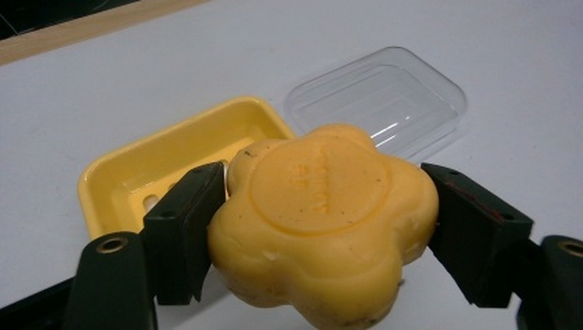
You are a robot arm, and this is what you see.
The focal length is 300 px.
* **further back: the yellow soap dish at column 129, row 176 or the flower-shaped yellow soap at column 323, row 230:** The yellow soap dish.
